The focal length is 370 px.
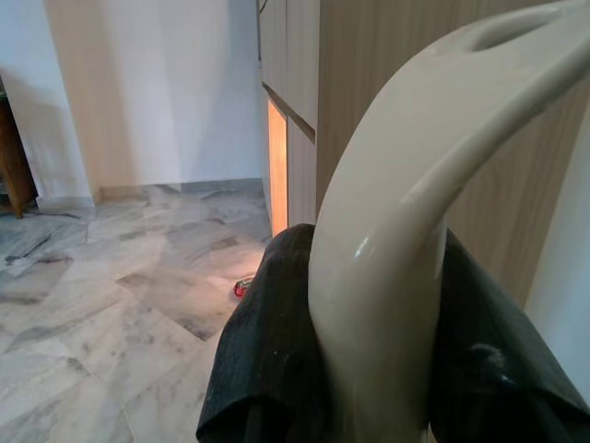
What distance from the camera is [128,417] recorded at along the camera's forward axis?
0.947 m

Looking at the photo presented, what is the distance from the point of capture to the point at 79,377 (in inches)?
42.01

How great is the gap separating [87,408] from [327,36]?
1.057m

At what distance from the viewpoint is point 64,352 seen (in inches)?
45.61

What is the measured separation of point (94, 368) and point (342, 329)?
127.3 centimetres

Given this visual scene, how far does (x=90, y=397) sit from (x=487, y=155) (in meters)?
1.216

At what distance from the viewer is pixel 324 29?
517 millimetres

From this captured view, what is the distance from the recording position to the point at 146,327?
1.255 meters

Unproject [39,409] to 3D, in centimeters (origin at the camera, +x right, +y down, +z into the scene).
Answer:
(-66.6, 50.2, 97.8)

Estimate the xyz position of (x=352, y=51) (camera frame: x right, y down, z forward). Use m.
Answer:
(0.083, -0.234, 0.528)

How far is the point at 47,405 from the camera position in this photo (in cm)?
98.6

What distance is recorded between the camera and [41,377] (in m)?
1.070

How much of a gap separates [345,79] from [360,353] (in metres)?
0.534

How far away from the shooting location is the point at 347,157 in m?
0.064

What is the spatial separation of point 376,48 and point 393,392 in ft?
1.801

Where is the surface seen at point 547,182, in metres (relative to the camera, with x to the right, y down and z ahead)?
(0.444, -0.061, 0.652)

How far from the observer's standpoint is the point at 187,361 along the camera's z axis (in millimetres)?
1116
